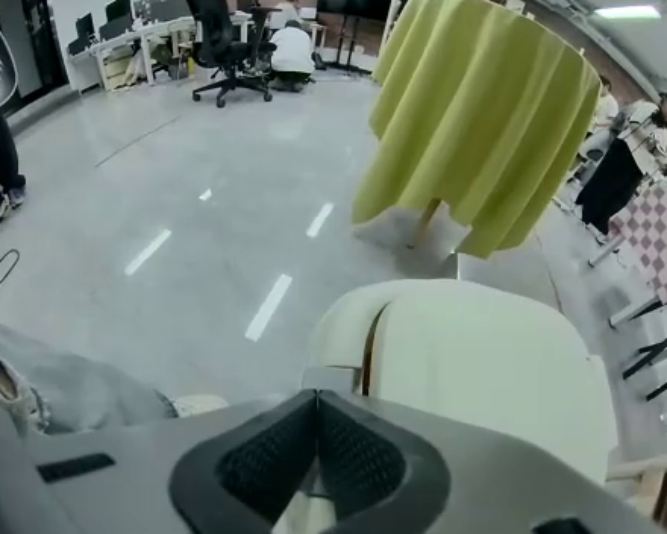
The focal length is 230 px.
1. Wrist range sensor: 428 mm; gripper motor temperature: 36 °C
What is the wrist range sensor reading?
The wrist range sensor reads 428 mm.
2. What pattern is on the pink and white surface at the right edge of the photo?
It has a checkered pattern.
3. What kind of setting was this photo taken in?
It was taken indoors, in a room that looks like an office or workspace.
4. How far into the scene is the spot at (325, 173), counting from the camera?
around 101.7 cm
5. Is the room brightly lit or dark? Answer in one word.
Bright
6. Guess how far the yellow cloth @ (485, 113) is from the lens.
around 39.6 cm
